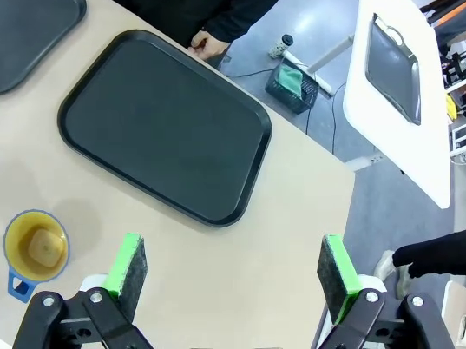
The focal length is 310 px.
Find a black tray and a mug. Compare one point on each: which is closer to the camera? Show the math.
Black tray: pixel (148, 114), depth: about 50.6 cm
Mug: pixel (36, 246), depth: about 35.3 cm
Comparison: 35.3 < 50.6
Closer to the camera: mug
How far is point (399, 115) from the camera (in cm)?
91.2
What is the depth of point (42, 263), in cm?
34.9
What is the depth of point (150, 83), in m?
0.52
